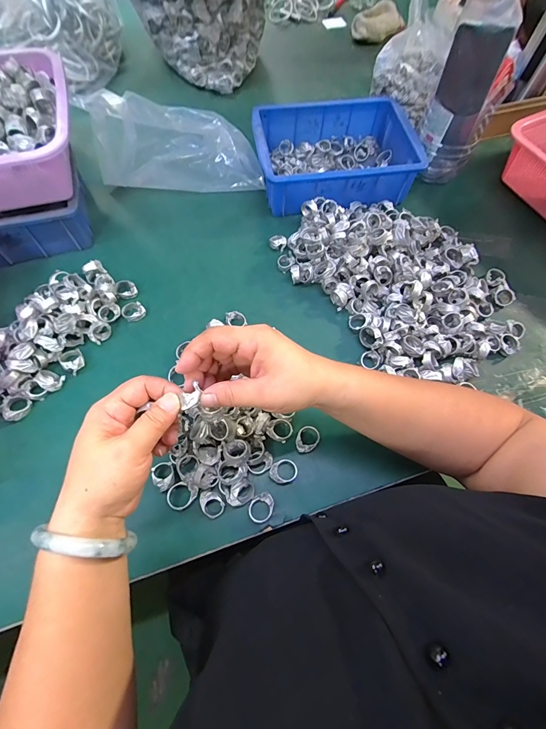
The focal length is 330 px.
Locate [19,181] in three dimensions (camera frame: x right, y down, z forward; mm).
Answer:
(-288, -208, 371)

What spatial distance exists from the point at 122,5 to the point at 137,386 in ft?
2.744

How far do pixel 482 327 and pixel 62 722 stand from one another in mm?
528

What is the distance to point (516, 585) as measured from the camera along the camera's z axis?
6.93 inches

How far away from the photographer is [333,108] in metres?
0.528

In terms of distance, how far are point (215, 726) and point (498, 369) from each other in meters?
0.449

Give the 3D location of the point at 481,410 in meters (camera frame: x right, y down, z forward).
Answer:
(0.190, 0.042, 0.297)

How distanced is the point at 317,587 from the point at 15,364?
0.387 m

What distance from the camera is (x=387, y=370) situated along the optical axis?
15.67 inches

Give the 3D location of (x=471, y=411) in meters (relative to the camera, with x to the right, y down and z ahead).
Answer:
(0.178, 0.042, 0.293)

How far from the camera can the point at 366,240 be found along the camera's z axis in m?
0.434

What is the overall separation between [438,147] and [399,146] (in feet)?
0.195

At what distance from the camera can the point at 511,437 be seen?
289 millimetres

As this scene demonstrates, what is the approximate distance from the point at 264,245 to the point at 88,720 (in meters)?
0.512

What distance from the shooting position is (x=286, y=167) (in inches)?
21.22

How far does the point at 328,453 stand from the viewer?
0.373 metres

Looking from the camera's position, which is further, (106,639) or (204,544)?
(204,544)

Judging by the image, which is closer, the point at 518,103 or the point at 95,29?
the point at 518,103

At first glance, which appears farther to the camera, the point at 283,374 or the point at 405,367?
the point at 405,367

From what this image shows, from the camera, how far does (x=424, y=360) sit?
0.399 meters

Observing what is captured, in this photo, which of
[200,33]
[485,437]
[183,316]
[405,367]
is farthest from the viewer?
[200,33]

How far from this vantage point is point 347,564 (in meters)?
0.211

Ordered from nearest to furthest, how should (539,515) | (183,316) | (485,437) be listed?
(539,515) → (485,437) → (183,316)
